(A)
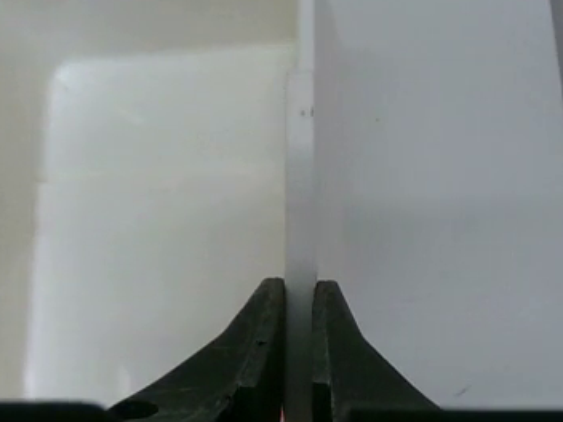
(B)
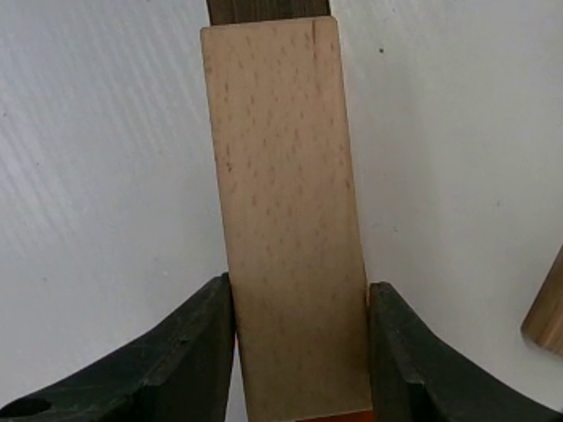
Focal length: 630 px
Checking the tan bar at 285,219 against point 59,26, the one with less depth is the tan bar at 285,219.
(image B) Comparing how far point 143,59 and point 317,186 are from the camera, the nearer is point 317,186.
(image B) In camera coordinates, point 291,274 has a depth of one hundred thirty-eight millimetres.
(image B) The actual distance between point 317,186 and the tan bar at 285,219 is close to ten millimetres.
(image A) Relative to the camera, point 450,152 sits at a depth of three hundred ninety-two millimetres.
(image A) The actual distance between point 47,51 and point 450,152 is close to two hundred forty millimetres.
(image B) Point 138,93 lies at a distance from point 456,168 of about ninety-six millimetres.
